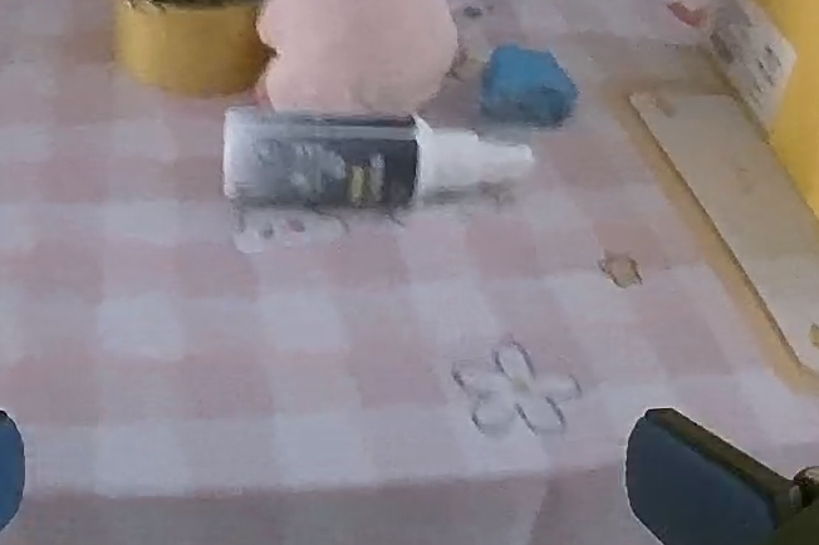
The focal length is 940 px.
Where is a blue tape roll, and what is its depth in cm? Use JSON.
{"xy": [526, 87], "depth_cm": 40.2}
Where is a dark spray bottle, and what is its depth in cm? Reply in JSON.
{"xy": [357, 155], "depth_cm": 34.1}
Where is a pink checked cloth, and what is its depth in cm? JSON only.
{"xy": [132, 314], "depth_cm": 30.5}
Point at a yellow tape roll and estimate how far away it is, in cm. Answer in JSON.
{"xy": [180, 45], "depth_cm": 39.8}
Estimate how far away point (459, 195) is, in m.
0.370
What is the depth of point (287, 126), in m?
0.340
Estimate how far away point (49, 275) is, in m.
0.316
